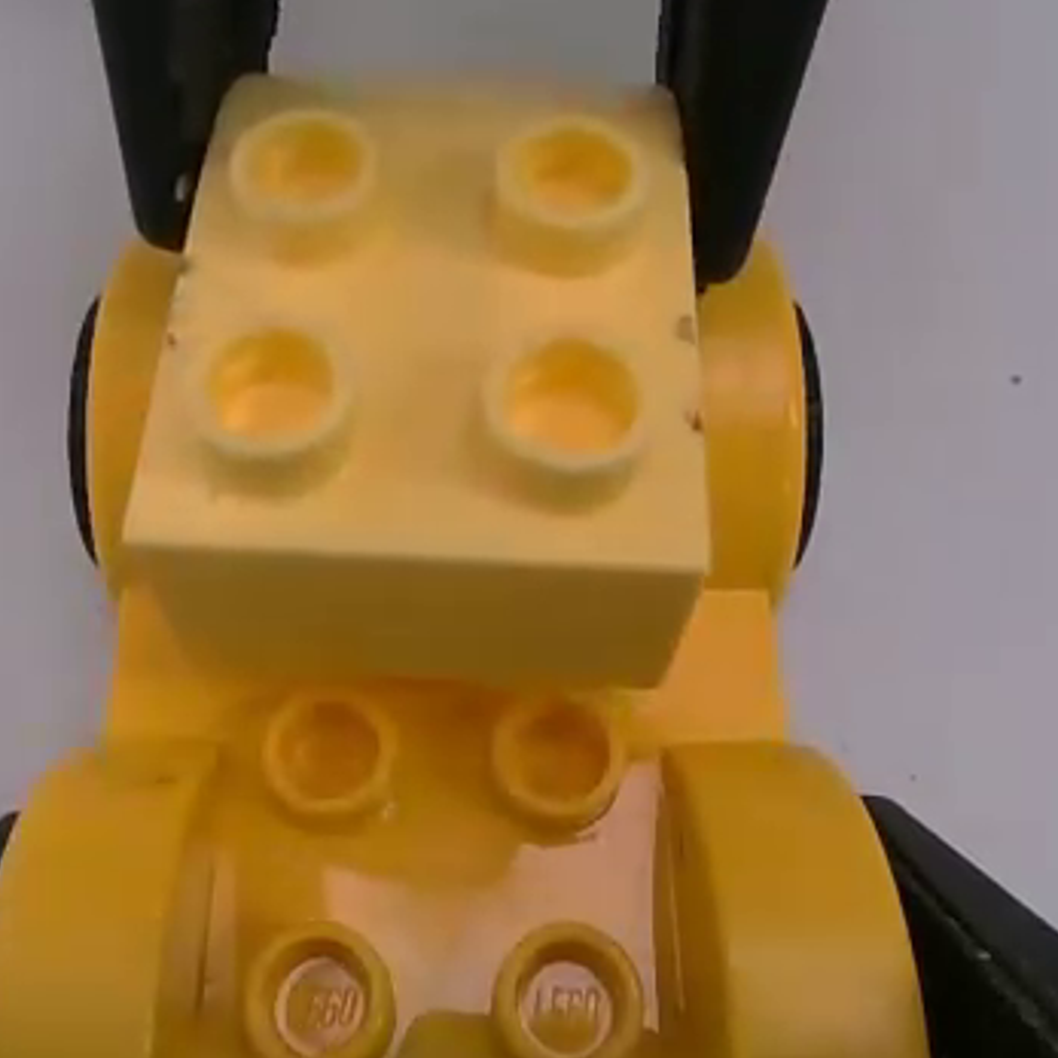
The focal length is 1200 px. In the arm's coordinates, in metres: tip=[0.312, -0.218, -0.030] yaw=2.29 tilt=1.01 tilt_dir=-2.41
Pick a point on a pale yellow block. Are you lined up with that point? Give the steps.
Pale yellow block: pixel (431, 370)
Going straight down, the gripper lands at: (444, 873)
Gap right in the picture: about 0.000 m
Gap up in the picture: about 0.020 m
Picture right, in the arm's axes = (cos(yaw), sin(yaw)) = (cos(2.29), sin(2.29)) = (-0.659, 0.752)
Picture up, in the arm's axes = (-sin(yaw), cos(yaw)) = (-0.752, -0.659)
Move = gap right * picture right + gap up * picture up = 0.000 * (-0.659, 0.752) + 0.020 * (-0.752, -0.659) = (-0.015, -0.013) m
Goal = tip + move = (0.312, -0.218) + (-0.015, -0.013) = (0.297, -0.231) m
Length of the move = sqrt((-0.015)^2 + (-0.013)^2) = 0.01985 m
Lined up (within 0.02 m)? 0.01985 < 0.02, so yes
